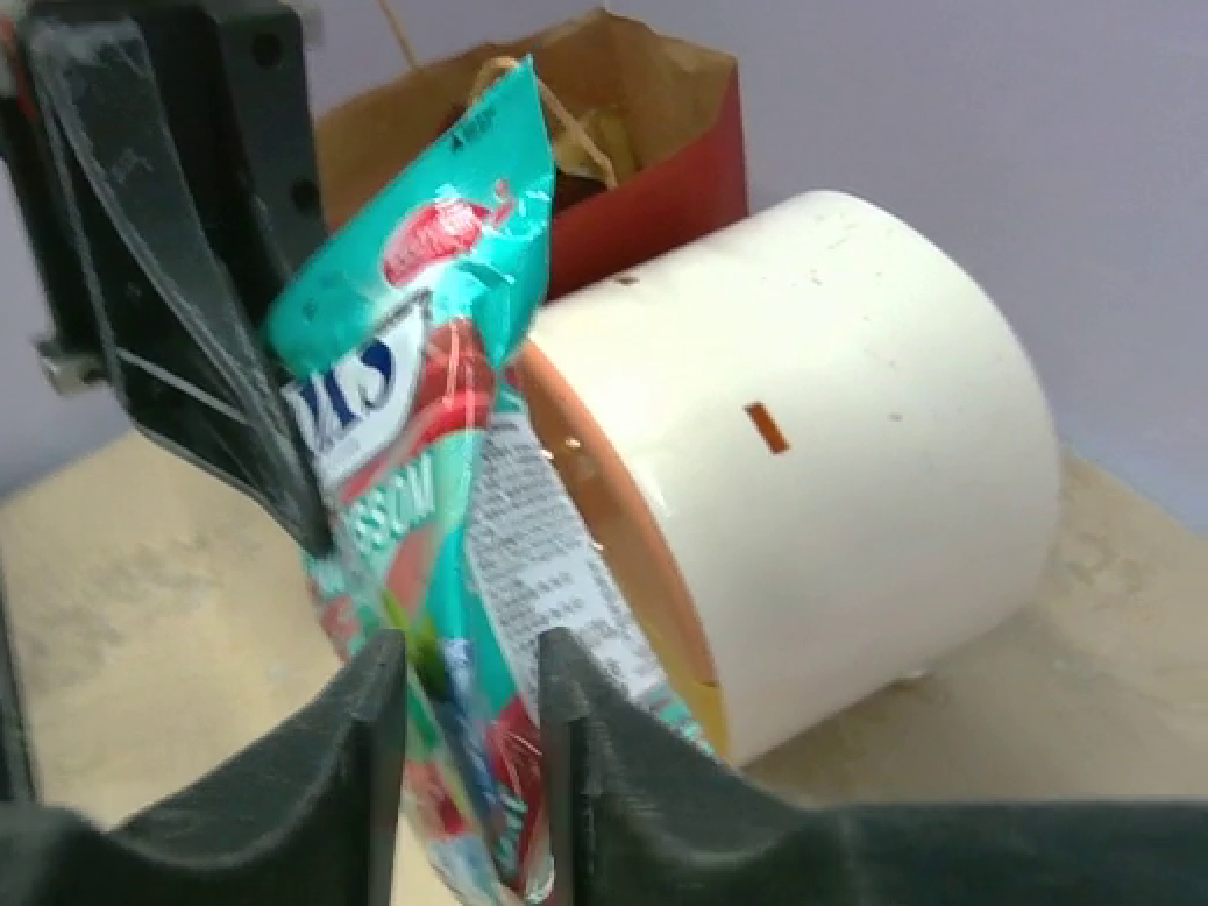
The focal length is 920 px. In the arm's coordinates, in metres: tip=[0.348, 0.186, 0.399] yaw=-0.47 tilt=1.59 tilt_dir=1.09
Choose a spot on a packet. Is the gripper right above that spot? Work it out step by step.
Packet: pixel (466, 550)
Spot straight below the gripper: (471, 642)
Gap right in the picture ≈ 0.002 m
Gap up in the picture ≈ 0.010 m
Picture right, in the arm's axes = (cos(yaw), sin(yaw)) = (cos(-0.47), sin(-0.47)) = (0.892, -0.453)
Picture up, in the arm's axes = (-sin(yaw), cos(yaw)) = (0.453, 0.892)
Move = gap right × picture right + gap up × picture up = 0.002 × (0.892, -0.453) + 0.010 × (0.453, 0.892) = (0.006, 0.008) m
Goal = tip + move = (0.348, 0.186) + (0.006, 0.008) = (0.354, 0.194) m
Distance to move = √(0.006² + 0.008²) = 0.010 m
Lined up (within 0.02 m)? 0.010 < 0.02, so yes
